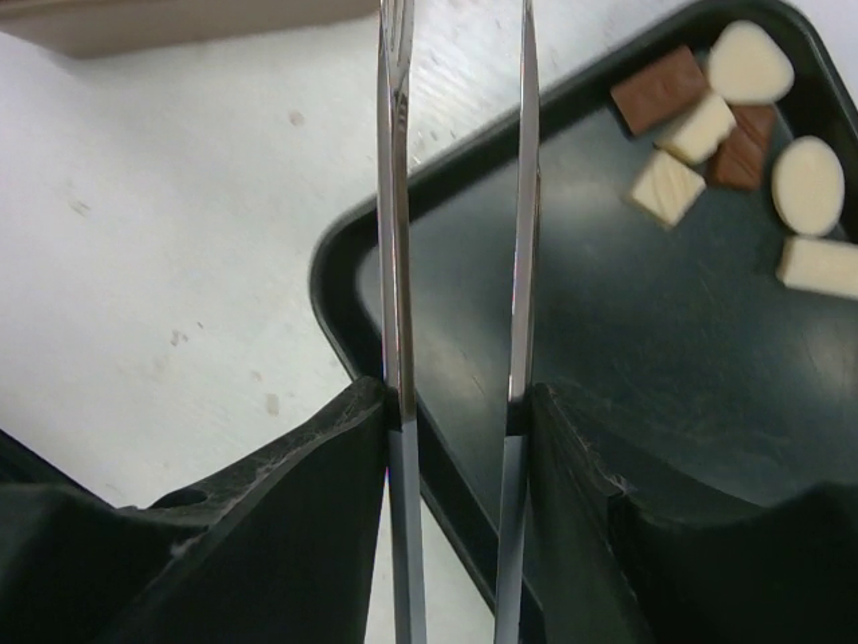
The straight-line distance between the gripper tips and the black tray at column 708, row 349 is 17 cm.
